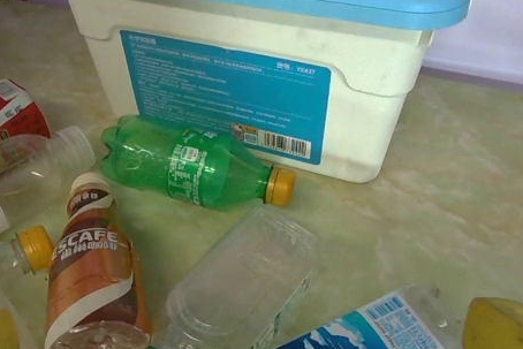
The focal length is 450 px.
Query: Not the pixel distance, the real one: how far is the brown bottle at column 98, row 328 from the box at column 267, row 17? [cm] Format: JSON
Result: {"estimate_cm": 22.1}
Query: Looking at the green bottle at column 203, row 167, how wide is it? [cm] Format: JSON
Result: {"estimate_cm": 5.6}
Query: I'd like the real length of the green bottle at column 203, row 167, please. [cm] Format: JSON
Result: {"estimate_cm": 15.4}
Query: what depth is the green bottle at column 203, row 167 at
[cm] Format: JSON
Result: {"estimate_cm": 34.1}
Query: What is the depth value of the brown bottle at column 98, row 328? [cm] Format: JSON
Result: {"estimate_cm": 23.9}
